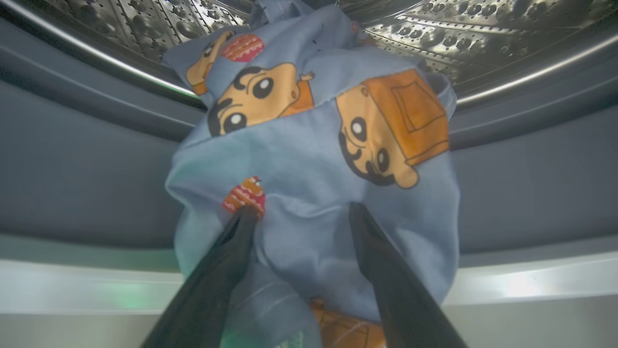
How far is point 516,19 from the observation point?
220 millimetres

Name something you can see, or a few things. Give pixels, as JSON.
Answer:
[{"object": "steel drum", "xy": [483, 33]}, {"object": "clothes", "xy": [309, 159]}]

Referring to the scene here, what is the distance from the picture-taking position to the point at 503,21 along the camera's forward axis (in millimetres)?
231
